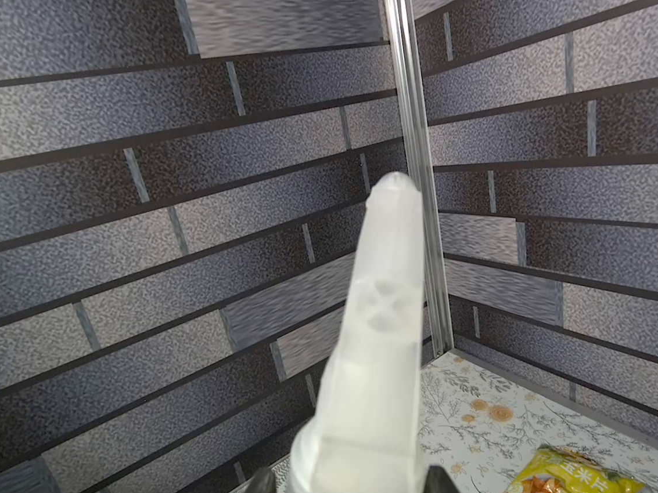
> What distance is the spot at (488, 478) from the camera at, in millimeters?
That's 545 mm.
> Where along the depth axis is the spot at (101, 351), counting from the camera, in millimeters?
The spot at (101, 351) sits about 563 mm away.
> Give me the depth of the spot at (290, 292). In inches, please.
Close to 27.7 in.
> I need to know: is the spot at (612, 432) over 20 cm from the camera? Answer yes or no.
yes
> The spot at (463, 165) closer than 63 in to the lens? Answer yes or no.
yes
